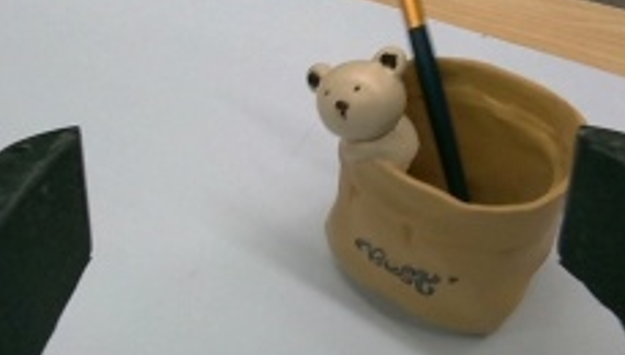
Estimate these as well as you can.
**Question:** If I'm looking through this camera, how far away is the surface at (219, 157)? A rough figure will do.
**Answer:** Depth: 30 cm.

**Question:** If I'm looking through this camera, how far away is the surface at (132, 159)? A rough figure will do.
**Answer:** Depth: 30 cm.

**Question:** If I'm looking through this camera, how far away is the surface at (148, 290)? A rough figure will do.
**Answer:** Depth: 25 cm.

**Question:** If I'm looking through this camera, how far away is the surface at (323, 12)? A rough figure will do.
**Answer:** Depth: 38 cm.

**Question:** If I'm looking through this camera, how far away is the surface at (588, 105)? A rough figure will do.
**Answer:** Depth: 31 cm.

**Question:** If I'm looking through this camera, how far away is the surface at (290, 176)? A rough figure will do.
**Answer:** Depth: 29 cm.

